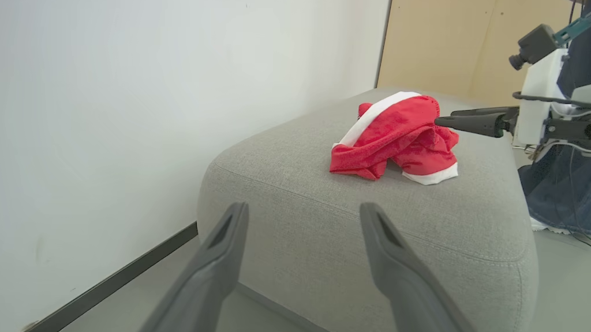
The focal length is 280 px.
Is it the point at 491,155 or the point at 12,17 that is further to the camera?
the point at 491,155

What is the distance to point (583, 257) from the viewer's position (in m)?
0.76

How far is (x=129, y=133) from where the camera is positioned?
581 millimetres

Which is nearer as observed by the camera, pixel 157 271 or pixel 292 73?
pixel 157 271

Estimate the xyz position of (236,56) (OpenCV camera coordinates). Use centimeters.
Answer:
(-15.4, -29.0, 77.8)

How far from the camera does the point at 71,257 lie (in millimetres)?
527

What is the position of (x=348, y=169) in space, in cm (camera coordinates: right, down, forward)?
(7.8, 0.6, 40.9)

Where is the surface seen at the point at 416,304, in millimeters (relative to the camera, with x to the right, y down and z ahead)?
(32, 36, 68)

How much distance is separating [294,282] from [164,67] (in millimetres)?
511

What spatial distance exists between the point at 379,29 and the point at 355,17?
384 mm

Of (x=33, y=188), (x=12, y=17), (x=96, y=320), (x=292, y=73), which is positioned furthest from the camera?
(x=292, y=73)

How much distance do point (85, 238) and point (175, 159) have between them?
0.25 metres

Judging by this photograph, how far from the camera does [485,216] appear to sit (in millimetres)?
338

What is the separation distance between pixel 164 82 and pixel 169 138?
4.86 inches

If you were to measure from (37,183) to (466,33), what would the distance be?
75.60 inches

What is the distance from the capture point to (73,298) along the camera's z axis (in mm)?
542

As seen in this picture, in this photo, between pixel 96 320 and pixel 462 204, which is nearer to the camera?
pixel 462 204

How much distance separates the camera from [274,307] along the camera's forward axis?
47.0 cm

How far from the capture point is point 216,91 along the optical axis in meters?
0.75

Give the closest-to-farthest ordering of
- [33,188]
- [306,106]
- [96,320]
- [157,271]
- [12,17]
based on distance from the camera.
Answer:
[12,17] < [33,188] < [96,320] < [157,271] < [306,106]

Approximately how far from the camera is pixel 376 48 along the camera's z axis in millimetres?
1753

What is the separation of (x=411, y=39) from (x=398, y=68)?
7.06 inches

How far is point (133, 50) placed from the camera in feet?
1.81
